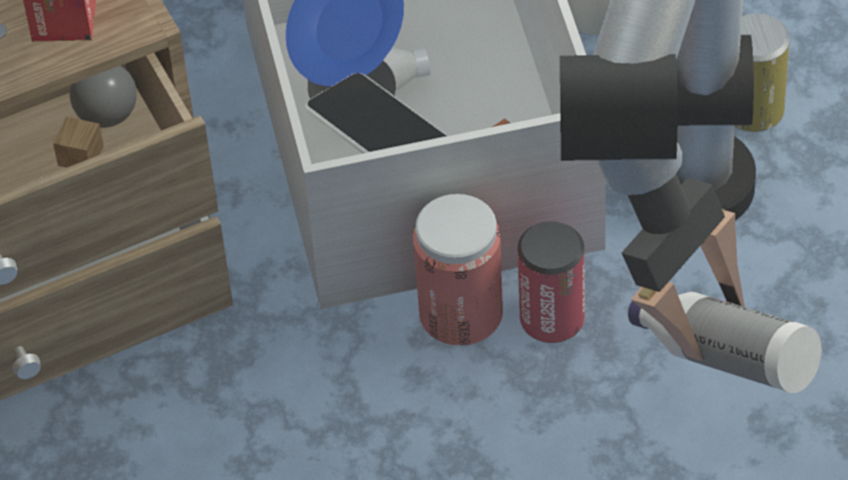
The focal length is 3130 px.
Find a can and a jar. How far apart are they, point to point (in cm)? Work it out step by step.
Can: pixel (551, 281), depth ≈ 306.5 cm
Jar: pixel (458, 270), depth ≈ 305.0 cm
Offset in the image plane ≈ 9.2 cm
Depth offset = 306.5 − 305.0 = 1.5 cm
Distance = √(offset in the image plane² + depth offset²) = √(9.2² + 1.5²) = 9.3 cm
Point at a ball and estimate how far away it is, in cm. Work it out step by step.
Location: (104, 97)
Edge pixels: (75, 112), (135, 88)
Size in the image = √((135 − 75)² + (112 − 88)²) = 65 px
Actual size ≈ 6.4 cm
Depth = focal length × actual size ÷ size in the image = 3130 × 6.4 ÷ 65 = 308.2 cm
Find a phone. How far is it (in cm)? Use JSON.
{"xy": [369, 116], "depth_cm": 320.4}
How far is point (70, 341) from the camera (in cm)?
310.0
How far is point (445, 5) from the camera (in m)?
3.435
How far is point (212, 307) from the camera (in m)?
3.165
